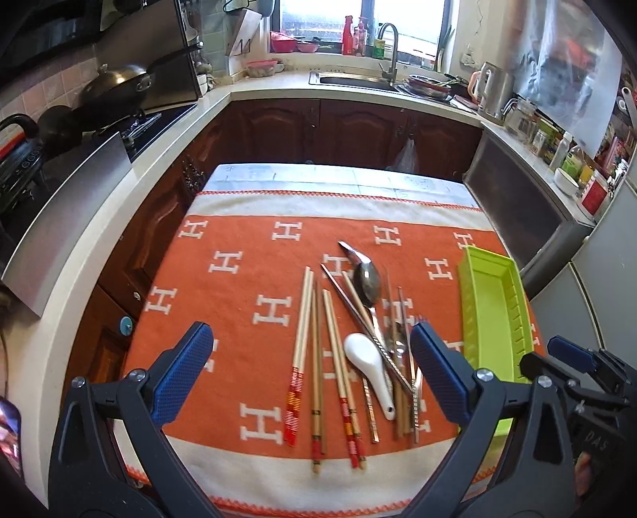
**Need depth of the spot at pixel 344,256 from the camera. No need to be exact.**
38 cm from the camera.

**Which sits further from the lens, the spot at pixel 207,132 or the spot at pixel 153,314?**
I think the spot at pixel 207,132.

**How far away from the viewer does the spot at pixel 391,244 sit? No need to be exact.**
Roughly 41 cm.

